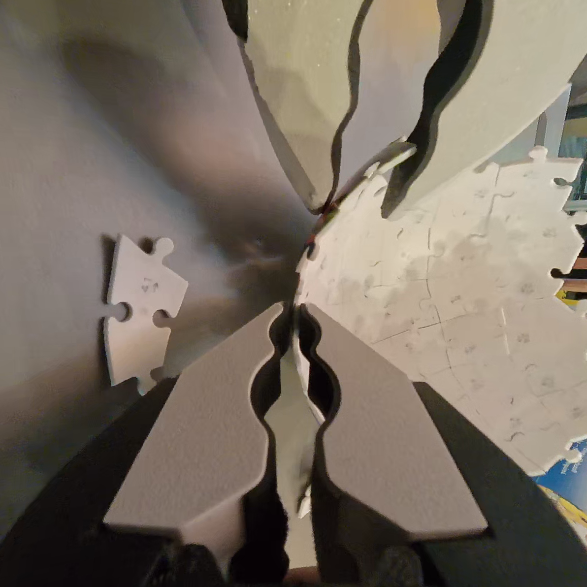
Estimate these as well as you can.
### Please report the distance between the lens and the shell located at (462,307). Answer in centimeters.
18.0cm

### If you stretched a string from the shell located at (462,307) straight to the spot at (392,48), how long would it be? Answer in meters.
0.136m

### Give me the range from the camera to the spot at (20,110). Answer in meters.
0.093m

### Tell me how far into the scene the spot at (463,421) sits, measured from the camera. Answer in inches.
3.2in

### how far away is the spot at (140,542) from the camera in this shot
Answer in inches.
2.2in

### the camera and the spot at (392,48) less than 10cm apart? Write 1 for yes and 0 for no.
0

